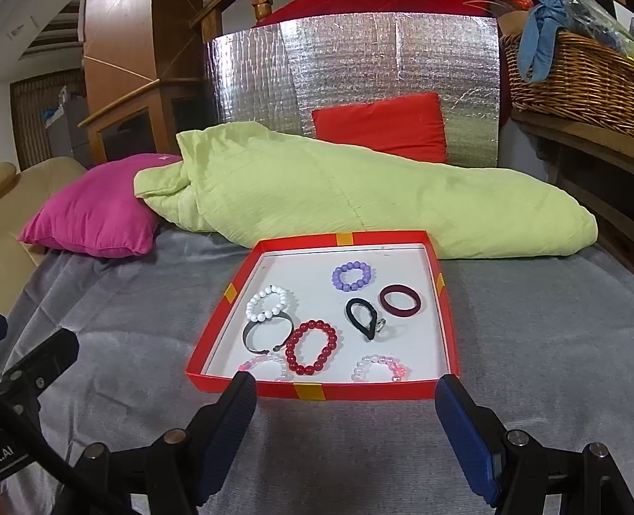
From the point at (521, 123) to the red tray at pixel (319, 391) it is 99.7 centimetres.
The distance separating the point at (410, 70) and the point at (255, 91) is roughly 52.5 centimetres.
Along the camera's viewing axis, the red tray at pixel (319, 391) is 24.5 centimetres out.
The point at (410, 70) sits 81.4 centimetres from the camera.
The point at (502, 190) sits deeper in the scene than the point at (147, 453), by 35.6 centimetres.
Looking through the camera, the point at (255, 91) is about 94.5 centimetres away.
